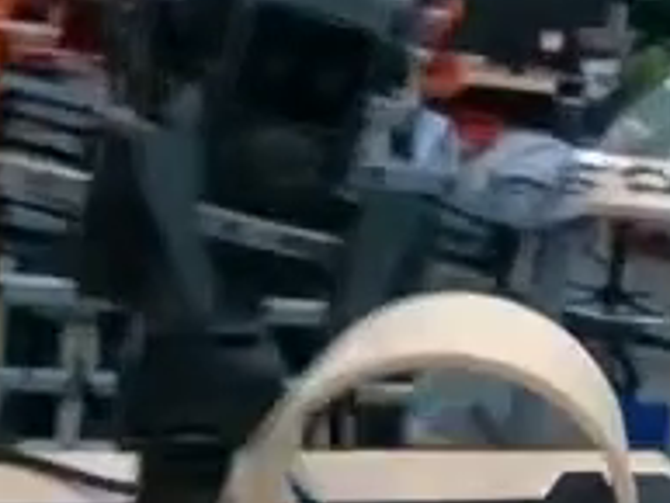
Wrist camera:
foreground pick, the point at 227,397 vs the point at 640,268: The point at 227,397.
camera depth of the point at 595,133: 3.474 metres.
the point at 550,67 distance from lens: 3.682 metres.
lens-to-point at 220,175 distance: 0.392 metres.
